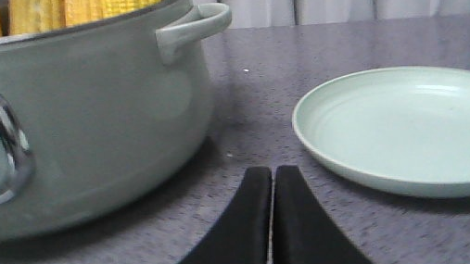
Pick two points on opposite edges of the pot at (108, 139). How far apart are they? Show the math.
Physical size ~ 11.8 cm
Opposite edges: (68, 28), (131, 200)
Apparent size = sqrt((131 - 68)**2 + (200 - 28)**2) = 183 px
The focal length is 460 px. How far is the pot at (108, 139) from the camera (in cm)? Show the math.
Distance from the camera = focal length * physical size / apparent size = 460 * 11.8 / 183 = 29.7 cm
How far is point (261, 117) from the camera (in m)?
0.448
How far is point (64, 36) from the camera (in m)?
0.259
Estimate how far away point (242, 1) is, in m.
0.761
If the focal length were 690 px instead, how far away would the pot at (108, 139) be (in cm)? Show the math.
Distance from the camera = focal length * physical size / apparent size = 690 * 11.8 / 183 = 44.5 cm
